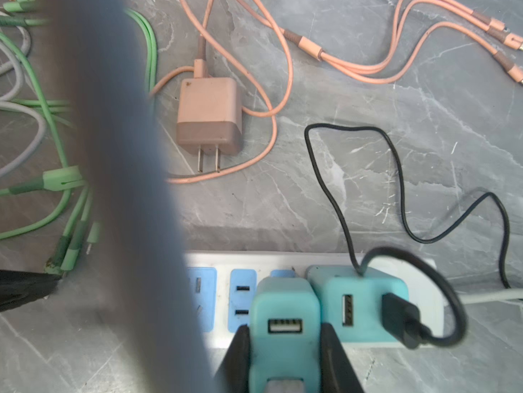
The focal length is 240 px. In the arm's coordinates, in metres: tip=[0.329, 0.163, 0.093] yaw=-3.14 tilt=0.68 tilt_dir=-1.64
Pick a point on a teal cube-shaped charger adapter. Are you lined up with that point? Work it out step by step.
Teal cube-shaped charger adapter: at (285, 307)
Where the gripper would land if lowered straight down: (288, 338)
Error right in the image ≈ -0.002 m
Error up in the image ≈ 0.012 m
Image right, in the arm's axes = (cos(yaw), sin(yaw)) = (cos(-3.14), sin(-3.14)) = (-1.000, -0.002)
Image up, in the arm's axes = (-sin(yaw), cos(yaw)) = (0.002, -1.000)
Move = error right × image right + error up × image up = -0.002 × (-1.000, -0.002) + 0.012 × (0.002, -1.000) = (0.002, -0.012) m
Goal = tip + move = (0.329, 0.163) + (0.002, -0.012) = (0.331, 0.151) m
Length of the move = √(0.002² + (-0.012)²) = 0.012 m
Lined up (within 0.02 m)? 0.012 < 0.02, so yes
